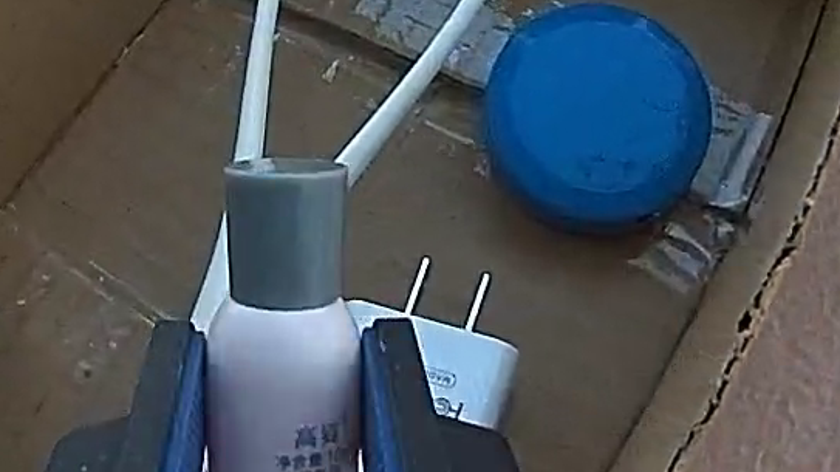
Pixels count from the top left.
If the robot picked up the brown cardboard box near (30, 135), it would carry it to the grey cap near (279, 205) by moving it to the right in the frame.
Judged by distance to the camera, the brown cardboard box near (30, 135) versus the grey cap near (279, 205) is farther.
